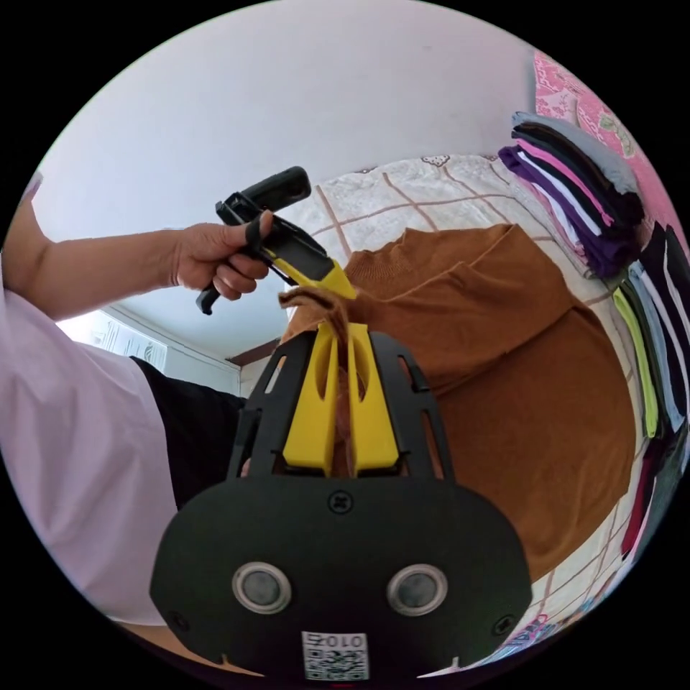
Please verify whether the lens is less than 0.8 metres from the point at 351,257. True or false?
True.
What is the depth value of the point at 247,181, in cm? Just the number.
45.4
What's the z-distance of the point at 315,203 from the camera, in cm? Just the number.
52.1
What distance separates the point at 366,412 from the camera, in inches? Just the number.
2.9
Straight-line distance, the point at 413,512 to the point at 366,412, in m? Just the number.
0.039
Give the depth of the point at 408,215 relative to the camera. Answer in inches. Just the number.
17.1
